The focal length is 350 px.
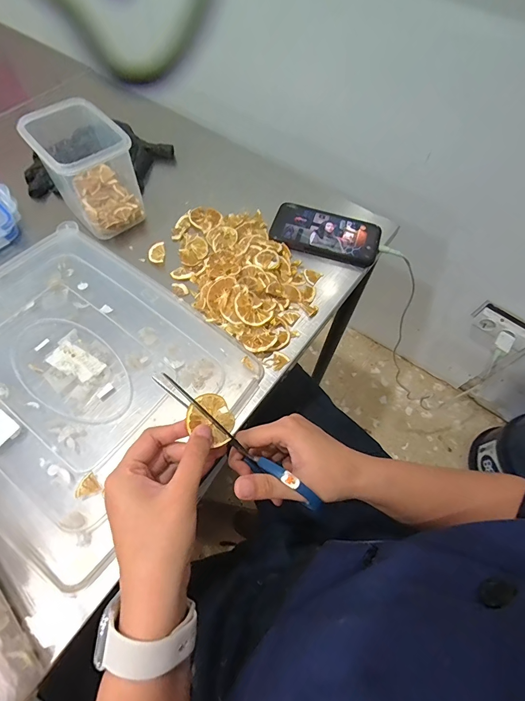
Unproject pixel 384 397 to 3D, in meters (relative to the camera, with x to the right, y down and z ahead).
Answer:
(0.408, 0.157, 1.177)

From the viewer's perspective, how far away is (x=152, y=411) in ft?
1.244

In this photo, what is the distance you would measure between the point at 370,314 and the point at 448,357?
287 millimetres

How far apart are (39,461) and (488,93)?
93.5cm

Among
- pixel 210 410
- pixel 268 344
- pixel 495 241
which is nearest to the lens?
pixel 210 410

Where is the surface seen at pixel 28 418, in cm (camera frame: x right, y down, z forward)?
(-24.2, 7.1, 36.2)

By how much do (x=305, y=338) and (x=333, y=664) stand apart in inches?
11.72

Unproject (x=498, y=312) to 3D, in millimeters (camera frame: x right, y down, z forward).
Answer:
(606, -98, 899)

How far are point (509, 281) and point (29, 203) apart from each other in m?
1.010

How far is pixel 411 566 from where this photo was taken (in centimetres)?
25.3

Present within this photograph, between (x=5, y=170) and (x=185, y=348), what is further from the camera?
(x=5, y=170)

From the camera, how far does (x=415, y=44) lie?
0.686m

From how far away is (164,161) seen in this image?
575mm

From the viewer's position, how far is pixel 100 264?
457mm

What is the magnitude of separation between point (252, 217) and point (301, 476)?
37.3 cm

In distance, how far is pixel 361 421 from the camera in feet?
3.761

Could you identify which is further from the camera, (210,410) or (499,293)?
(499,293)

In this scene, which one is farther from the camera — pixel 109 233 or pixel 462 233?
pixel 462 233

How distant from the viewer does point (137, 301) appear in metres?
0.434

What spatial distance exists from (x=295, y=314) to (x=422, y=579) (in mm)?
294

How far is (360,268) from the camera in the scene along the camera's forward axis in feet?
1.578

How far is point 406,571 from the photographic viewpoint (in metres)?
0.250

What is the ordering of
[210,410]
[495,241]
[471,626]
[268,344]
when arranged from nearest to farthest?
[471,626], [210,410], [268,344], [495,241]
